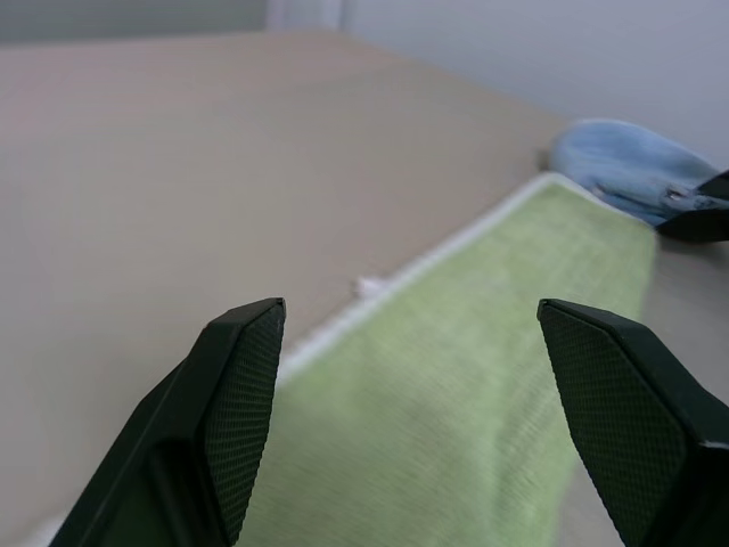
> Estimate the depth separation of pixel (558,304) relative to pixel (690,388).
3.4 cm
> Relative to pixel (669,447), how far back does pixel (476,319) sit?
17.1 cm
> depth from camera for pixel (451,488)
15.4 cm
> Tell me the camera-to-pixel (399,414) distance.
17.5 cm
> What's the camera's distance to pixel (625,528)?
7.1 cm
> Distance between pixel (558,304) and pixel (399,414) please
9.6 cm
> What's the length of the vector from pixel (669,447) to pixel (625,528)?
2.0 cm
